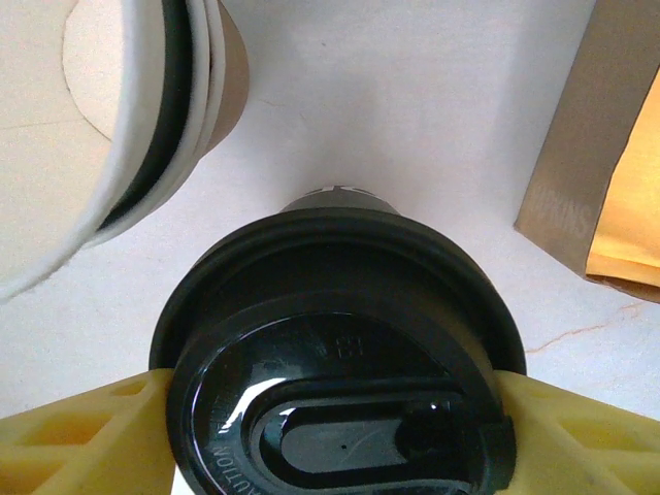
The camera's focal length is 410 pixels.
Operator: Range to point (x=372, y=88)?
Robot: 17.2 centimeters
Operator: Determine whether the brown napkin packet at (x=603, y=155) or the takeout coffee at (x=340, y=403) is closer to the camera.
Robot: the takeout coffee
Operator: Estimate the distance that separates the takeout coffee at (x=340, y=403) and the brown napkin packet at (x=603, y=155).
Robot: 12.6 centimeters
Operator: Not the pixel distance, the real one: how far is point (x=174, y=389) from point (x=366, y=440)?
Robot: 3.9 centimeters
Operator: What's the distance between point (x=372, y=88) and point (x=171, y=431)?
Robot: 14.8 centimeters
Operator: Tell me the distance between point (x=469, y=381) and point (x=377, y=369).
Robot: 1.7 centimeters
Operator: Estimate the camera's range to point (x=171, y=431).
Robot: 8.3 centimeters
